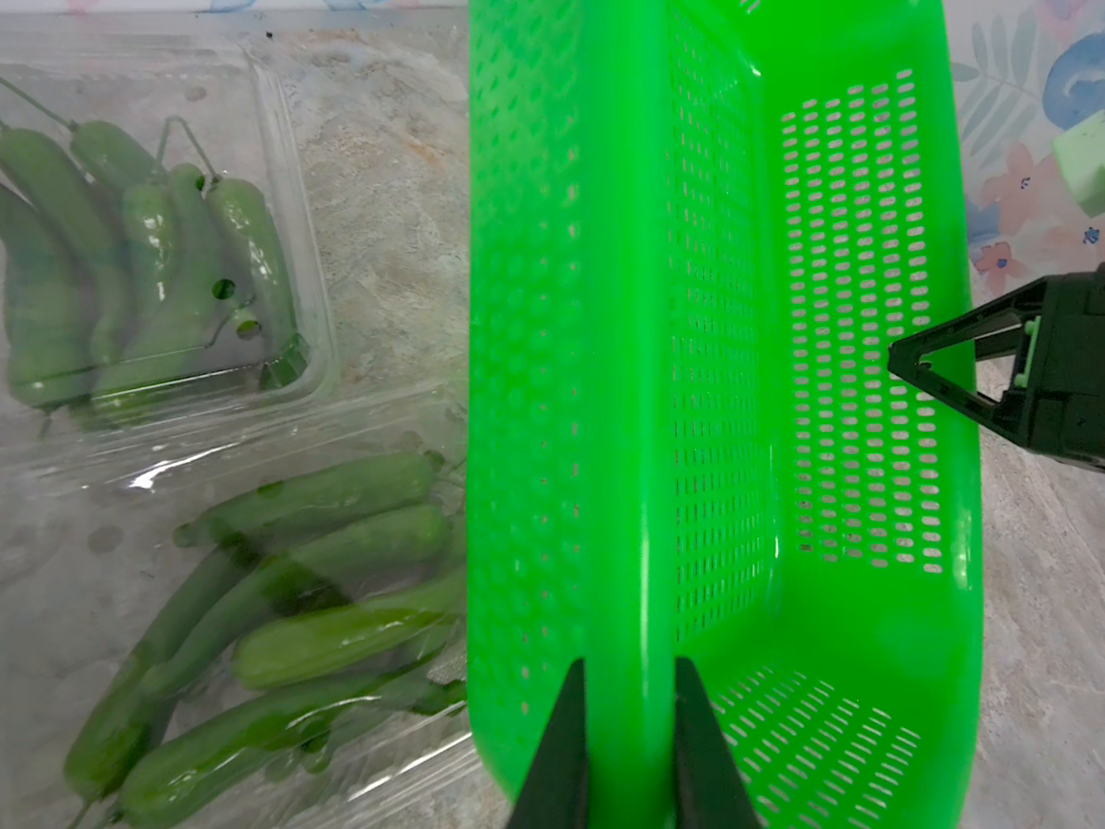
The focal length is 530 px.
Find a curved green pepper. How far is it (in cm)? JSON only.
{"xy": [324, 498], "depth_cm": 20.7}
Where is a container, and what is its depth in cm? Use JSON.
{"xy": [61, 561], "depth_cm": 20.8}
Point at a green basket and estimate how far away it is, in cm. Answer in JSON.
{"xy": [725, 505], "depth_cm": 26.1}
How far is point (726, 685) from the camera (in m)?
0.242
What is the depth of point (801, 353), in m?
0.293
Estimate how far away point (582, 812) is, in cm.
6.2
